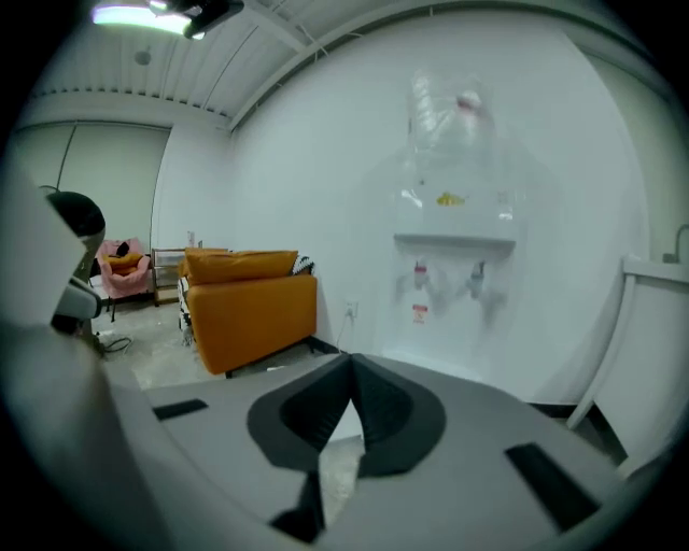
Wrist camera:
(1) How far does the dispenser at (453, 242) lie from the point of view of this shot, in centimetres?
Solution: 28.9
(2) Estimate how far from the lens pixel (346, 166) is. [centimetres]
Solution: 83.1
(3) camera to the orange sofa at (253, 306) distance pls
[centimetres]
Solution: 68.5
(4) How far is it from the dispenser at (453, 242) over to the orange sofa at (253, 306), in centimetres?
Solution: 79.0
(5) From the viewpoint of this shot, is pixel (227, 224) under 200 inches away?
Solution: yes
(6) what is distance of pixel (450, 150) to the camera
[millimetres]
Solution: 300
